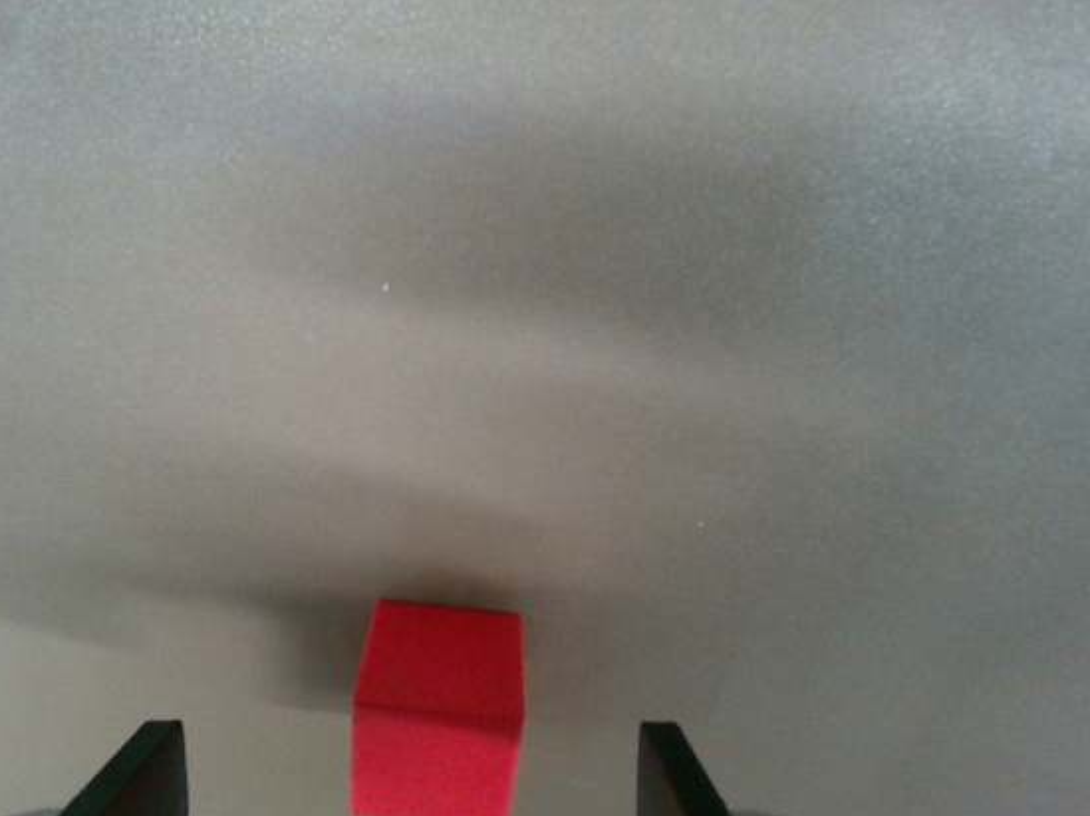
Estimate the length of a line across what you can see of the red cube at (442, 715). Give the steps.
Real size ~ 3.1 cm
Opposite edges: (355, 707), (521, 724)
Size in the image = sqrt((521 - 355)**2 + (724 - 707)**2) = 167 px
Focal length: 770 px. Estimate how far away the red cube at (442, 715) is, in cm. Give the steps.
Depth = focal length * real size / size in the image = 770 * 3.1 / 167 = 14.3 cm
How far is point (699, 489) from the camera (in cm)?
16.1
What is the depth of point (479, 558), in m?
0.172
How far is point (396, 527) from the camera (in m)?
0.170
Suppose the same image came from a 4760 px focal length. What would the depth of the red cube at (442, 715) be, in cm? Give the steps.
Depth = focal length * real size / size in the image = 4760 * 3.1 / 167 = 88.4 cm
